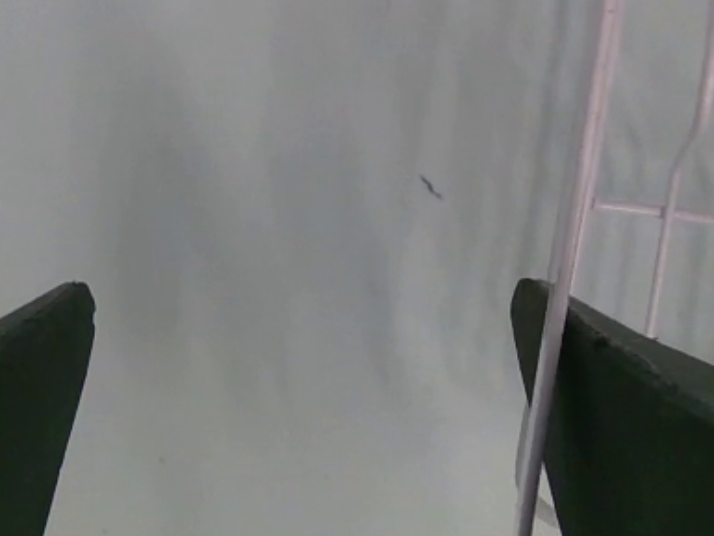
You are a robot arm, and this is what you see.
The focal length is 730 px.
* **the spot at pixel (251, 128) z distance from camera:** 240 mm
* **range to the spot at pixel (106, 119):** 246 mm
* **the spot at pixel (366, 425) range from camera:** 243 mm
* **range to the spot at pixel (292, 345):** 244 mm
* **the spot at pixel (360, 273) depth estimate:** 239 mm
